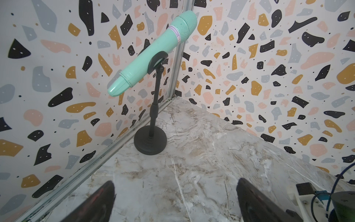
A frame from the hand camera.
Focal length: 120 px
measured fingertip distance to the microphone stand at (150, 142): 33 centimeters
